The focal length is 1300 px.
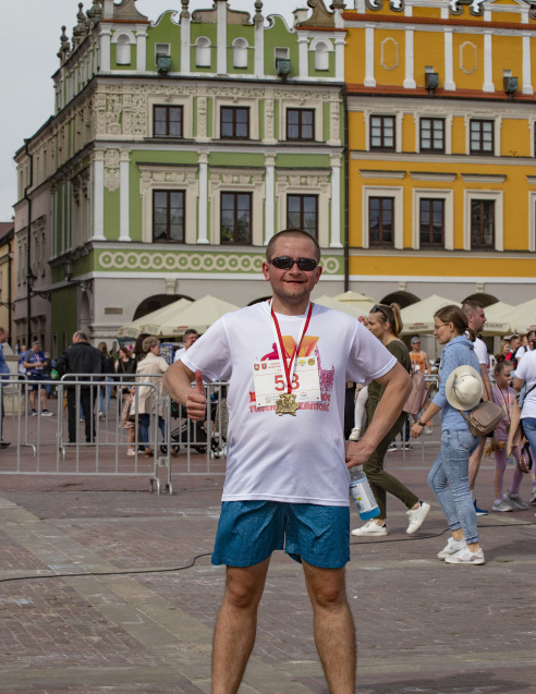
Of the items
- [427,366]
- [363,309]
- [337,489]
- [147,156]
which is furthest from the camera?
[147,156]

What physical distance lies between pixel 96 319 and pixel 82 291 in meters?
2.82

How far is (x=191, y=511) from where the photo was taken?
1264 cm

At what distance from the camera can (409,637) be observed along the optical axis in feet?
22.6

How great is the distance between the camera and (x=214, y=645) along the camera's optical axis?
4.96 m

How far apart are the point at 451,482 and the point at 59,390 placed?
21.2ft

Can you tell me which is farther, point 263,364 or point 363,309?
point 363,309

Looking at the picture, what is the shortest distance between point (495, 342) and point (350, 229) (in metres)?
6.80

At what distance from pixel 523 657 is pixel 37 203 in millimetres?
54166

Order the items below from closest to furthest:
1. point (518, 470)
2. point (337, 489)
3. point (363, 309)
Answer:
point (337, 489), point (518, 470), point (363, 309)

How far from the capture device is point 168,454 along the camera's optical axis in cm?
1439

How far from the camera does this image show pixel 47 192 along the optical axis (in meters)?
55.7

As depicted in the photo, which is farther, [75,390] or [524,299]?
[524,299]

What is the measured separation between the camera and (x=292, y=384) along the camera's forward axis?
4916mm

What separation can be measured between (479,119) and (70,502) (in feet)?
117

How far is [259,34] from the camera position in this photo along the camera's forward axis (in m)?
44.8

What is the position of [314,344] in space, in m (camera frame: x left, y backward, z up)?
(-0.18, -5.00, 0.01)

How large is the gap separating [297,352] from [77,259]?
42.9 m

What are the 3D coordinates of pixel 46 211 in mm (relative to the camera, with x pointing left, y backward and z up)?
(9519, -55867, 5800)

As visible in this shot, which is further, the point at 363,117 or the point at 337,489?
the point at 363,117

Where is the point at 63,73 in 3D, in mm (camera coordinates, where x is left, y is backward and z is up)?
(8107, -51693, 10852)

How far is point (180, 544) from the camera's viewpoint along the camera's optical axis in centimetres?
1033

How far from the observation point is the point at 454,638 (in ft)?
22.5
